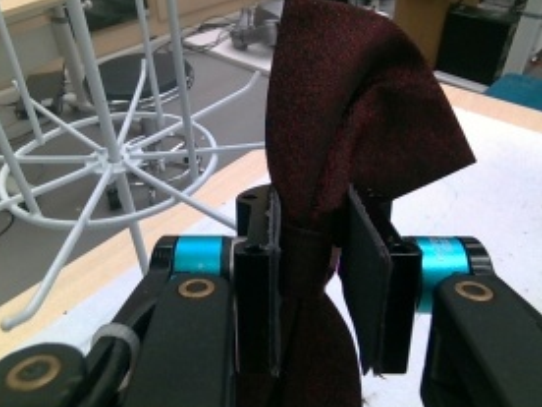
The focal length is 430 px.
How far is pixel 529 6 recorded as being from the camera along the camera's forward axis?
182.6cm

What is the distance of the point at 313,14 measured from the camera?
0.095m

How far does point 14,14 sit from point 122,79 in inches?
13.01

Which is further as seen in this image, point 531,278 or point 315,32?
point 531,278

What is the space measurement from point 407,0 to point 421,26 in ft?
0.497

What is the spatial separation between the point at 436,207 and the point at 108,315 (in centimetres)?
36.3

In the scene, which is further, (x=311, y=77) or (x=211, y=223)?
(x=211, y=223)

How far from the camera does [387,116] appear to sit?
96 millimetres

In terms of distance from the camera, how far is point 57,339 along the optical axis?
0.360m

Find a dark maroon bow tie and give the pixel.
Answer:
[348,124]

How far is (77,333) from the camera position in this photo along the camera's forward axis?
0.365 m

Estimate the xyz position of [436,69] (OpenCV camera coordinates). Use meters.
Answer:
(0.902, -0.727, 2.308)

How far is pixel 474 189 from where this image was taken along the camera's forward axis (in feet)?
1.672

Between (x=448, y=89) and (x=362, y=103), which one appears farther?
(x=448, y=89)

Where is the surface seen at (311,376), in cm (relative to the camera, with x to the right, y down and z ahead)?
(0.9, 4.0, 9.8)

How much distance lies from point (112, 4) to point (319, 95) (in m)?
2.858

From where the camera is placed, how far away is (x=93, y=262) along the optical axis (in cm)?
44.9

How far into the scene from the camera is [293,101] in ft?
0.311
